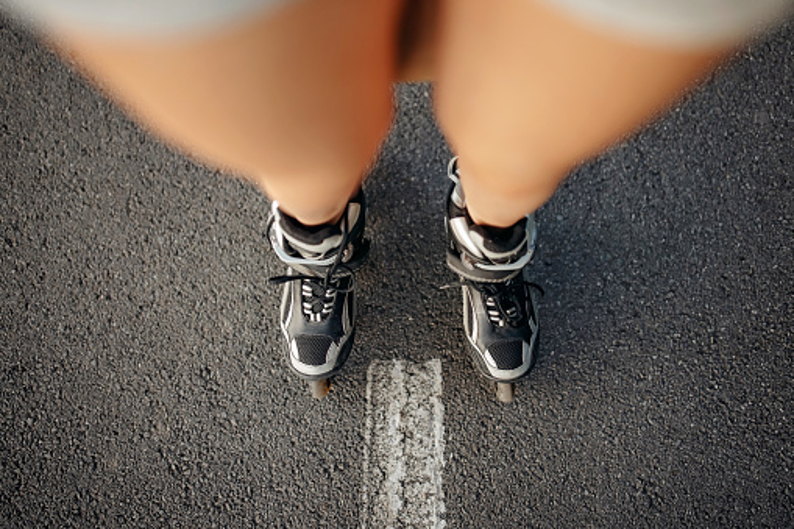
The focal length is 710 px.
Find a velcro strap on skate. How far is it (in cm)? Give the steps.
Location: (485, 269)
Opposite edges: (446, 264), (523, 269)
Span in pixels = √((523 − 446)² + (269 − 264)²) = 77 px
Actual span ≈ 8.9 cm
Depth = focal length × actual span / span in pixels = 710 × 8.9 / 77 = 82.1 cm
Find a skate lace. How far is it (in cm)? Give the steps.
Location: (323, 284)
Opposite edges: (303, 314), (347, 216)
Span in pixels = √((347 − 303)² + (314 − 216)²) = 107 px
Actual span ≈ 13.3 cm
Depth = focal length × actual span / span in pixels = 710 × 13.3 / 107 = 88.3 cm
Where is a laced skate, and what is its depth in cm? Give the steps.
Location: (493, 289)
Opposite edges: (456, 158), (512, 398)
Span in pixels = √((512 − 456)² + (398 − 158)²) = 246 px
Actual span ≈ 30.6 cm
Depth = focal length × actual span / span in pixels = 710 × 30.6 / 246 = 88.3 cm
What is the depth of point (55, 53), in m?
1.097
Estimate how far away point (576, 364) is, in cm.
91.9
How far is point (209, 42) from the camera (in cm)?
44.1
